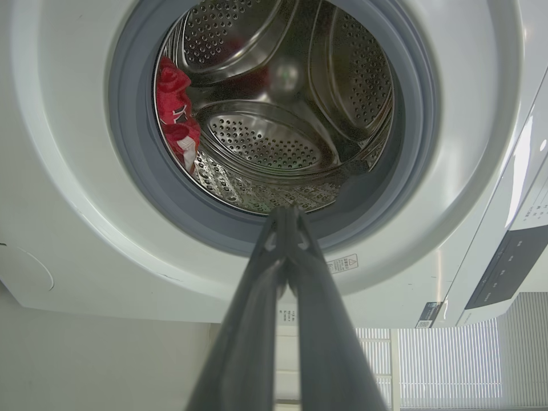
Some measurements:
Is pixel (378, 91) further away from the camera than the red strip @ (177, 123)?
yes
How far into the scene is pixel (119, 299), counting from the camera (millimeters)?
Its depth is about 459 millimeters.
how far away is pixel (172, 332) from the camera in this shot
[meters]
Its depth is about 1.156 meters.
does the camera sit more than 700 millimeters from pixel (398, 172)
no
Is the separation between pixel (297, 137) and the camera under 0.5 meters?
no
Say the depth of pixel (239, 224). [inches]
Somewhere near 16.6 inches.
